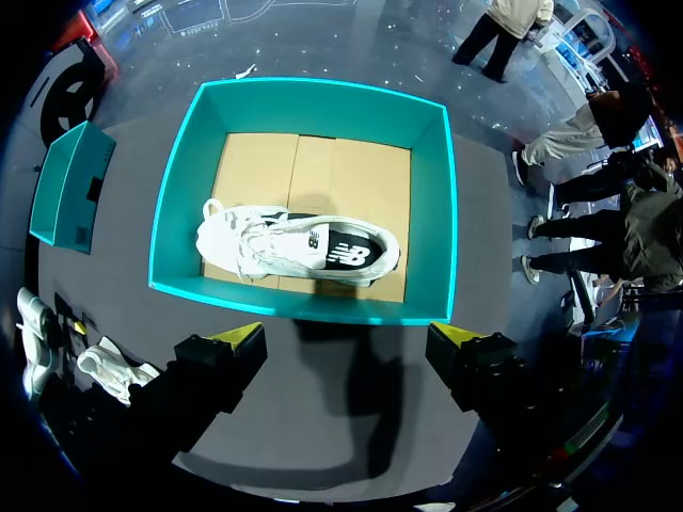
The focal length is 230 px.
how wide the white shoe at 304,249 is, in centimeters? 7.3 cm
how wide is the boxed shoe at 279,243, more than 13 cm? nope
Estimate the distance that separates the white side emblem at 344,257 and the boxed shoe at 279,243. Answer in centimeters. 9.6 cm
